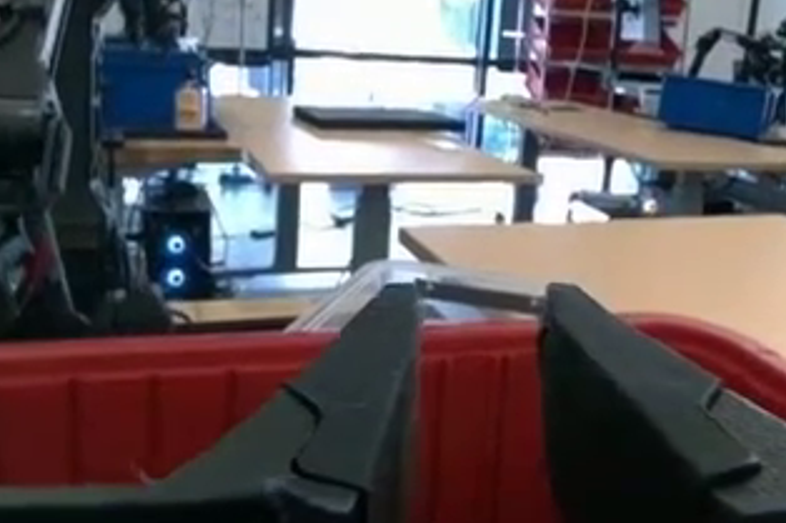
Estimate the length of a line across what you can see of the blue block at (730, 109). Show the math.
Physical size: about 45.1 cm
Endpoints: (658, 100), (773, 115)
Size in the image = sqrt((773 - 658)^2 + (115 - 100)^2) = 116 px
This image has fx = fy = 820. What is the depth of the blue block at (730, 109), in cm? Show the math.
Distance from the camera = focal length * physical size / size in the image = 820 * 45.1 / 116 = 318.8 cm
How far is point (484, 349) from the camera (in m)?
0.392
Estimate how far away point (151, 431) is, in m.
0.353
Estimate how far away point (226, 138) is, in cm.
240.6
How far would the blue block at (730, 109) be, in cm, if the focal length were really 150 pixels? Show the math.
Distance from the camera = focal length * physical size / size in the image = 150 * 45.1 / 116 = 58.3 cm
